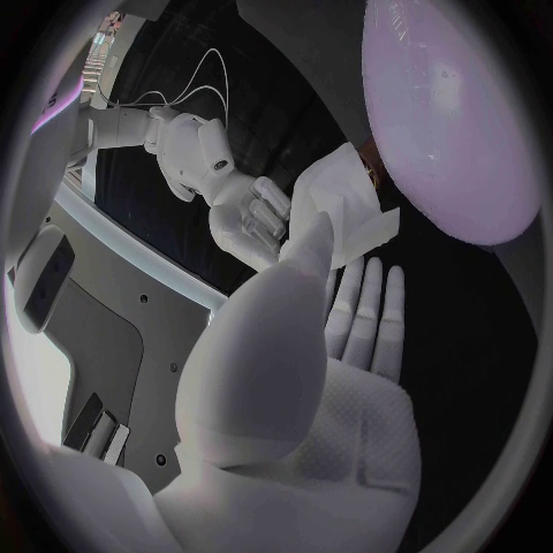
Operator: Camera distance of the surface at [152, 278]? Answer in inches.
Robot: Close to 49.0 inches.
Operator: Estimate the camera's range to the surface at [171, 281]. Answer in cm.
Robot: Approximately 138.2 centimetres.
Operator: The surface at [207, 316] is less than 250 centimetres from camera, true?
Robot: Yes
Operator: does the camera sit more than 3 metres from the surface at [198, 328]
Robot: No
